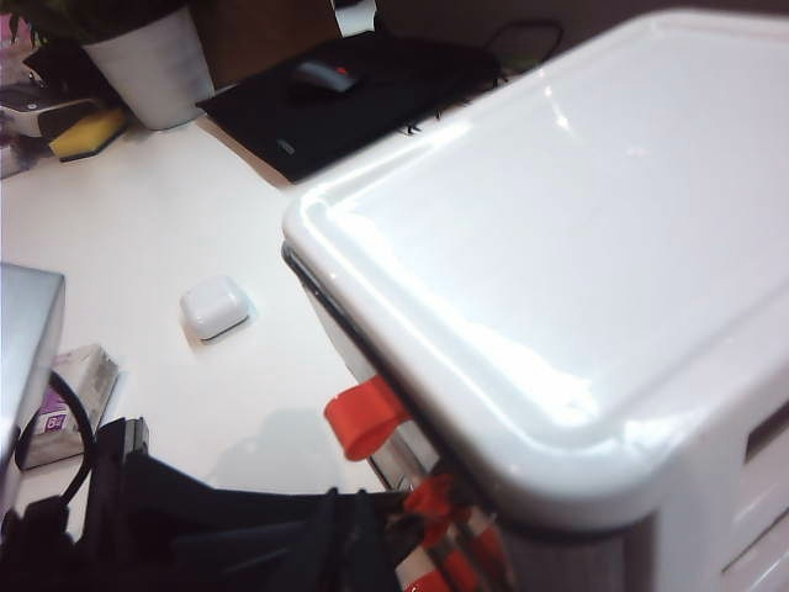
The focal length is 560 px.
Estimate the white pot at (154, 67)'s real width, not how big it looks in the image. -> 133 mm
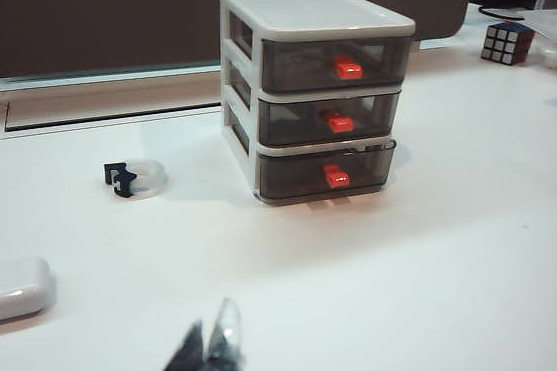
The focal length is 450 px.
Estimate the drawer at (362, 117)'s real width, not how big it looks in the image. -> 36 mm
